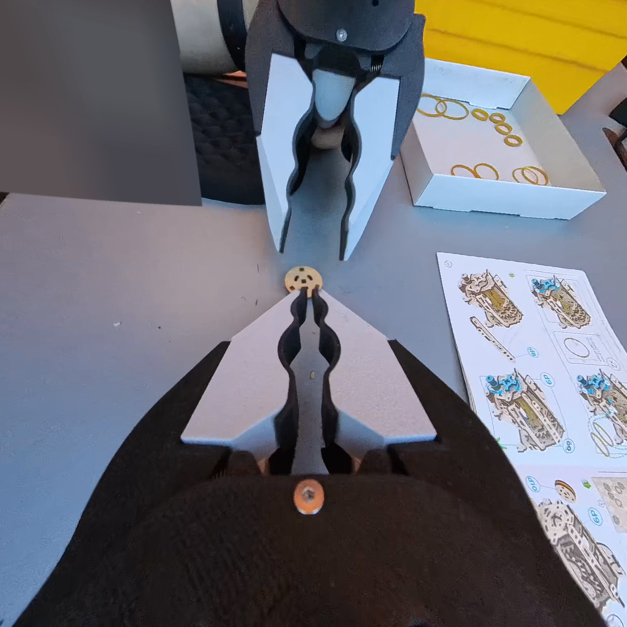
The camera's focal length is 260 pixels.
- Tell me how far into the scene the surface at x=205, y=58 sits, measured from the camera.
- 22.7 cm
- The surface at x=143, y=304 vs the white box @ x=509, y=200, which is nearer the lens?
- the surface at x=143, y=304
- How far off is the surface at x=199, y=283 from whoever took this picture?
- 17.9 cm
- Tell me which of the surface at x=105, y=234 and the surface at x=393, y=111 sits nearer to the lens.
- the surface at x=393, y=111
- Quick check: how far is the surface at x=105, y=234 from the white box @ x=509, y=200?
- 32.7 cm
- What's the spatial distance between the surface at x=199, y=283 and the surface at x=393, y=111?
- 15.8 cm
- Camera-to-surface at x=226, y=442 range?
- 6.4 cm
